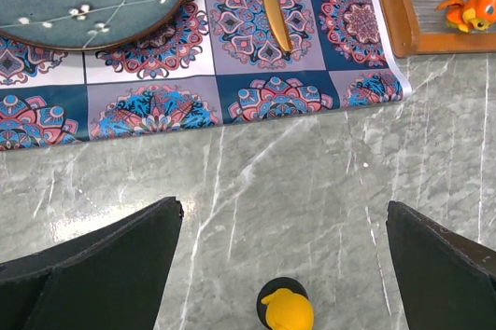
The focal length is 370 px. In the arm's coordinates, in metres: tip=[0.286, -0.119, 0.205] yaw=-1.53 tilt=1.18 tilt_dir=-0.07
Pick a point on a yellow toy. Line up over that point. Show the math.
Yellow toy: at (285, 310)
Spot straight below the gripper: (236, 241)
Error right in the image ≈ 0.034 m
Error up in the image ≈ -0.054 m
Image right, in the arm's axes = (cos(yaw), sin(yaw)) = (cos(-1.53), sin(-1.53)) = (0.041, -0.999)
Image up, in the arm's axes = (-sin(yaw), cos(yaw)) = (0.999, 0.041)
Move = error right · image right + error up · image up = 0.034 · (0.041, -0.999) + (-0.054) · (0.999, 0.041) = (-0.053, -0.036) m
Goal = tip + move = (0.286, -0.119) + (-0.053, -0.036) = (0.233, -0.155) m
Distance to move = √((-0.053)² + (-0.036)²) = 0.064 m
Lined up before the move (within 0.02 m)? 0.064 ≥ 0.02, so no
